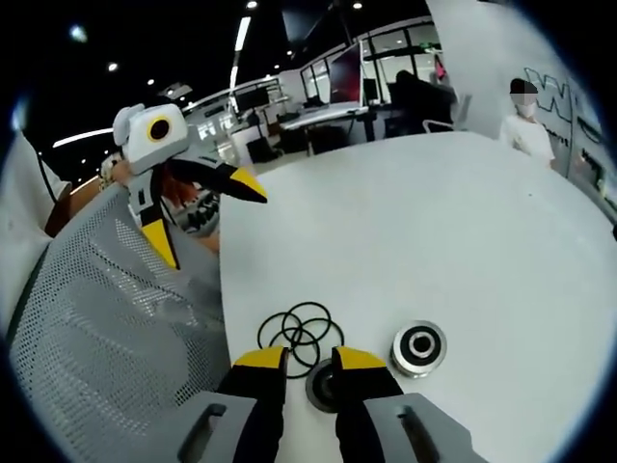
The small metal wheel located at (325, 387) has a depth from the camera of 109 mm.
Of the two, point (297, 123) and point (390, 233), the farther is point (297, 123).
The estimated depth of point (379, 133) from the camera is 1701 mm.
